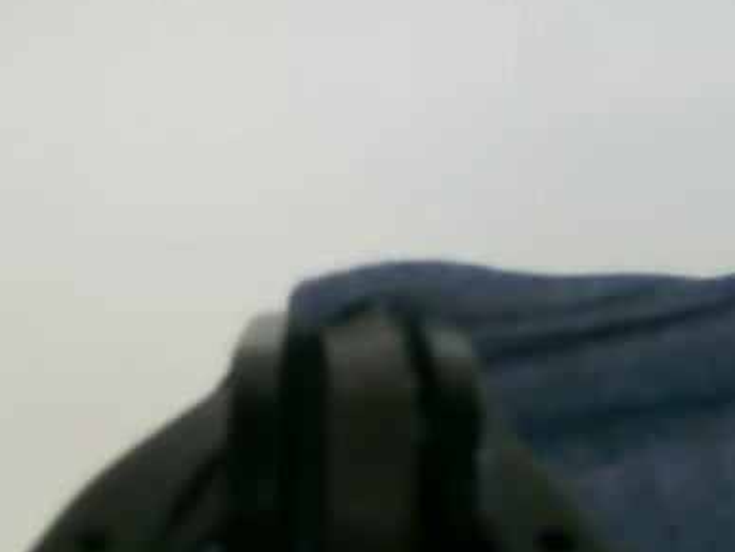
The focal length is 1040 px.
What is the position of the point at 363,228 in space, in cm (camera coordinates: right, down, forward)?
(-0.3, -2.4, 59.3)

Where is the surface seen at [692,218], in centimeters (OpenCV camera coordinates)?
(17.6, -2.8, 58.3)

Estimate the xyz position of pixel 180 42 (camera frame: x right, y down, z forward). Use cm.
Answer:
(-9.6, -11.5, 55.0)

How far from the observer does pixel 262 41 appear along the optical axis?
54.8cm

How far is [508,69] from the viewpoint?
0.555 m

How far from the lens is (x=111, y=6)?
0.541m

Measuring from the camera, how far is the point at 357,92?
561 millimetres

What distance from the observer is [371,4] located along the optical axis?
1.772 ft

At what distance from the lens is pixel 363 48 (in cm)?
55.0

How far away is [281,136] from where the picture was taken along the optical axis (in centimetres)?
57.1

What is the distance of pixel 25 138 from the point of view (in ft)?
1.880

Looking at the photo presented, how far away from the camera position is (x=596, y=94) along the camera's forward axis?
559 millimetres
